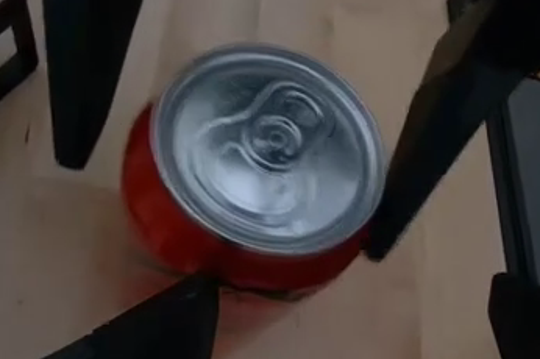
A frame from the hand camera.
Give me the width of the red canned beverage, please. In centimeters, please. 5.9 centimetres
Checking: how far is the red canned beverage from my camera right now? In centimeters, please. 11.5 centimetres
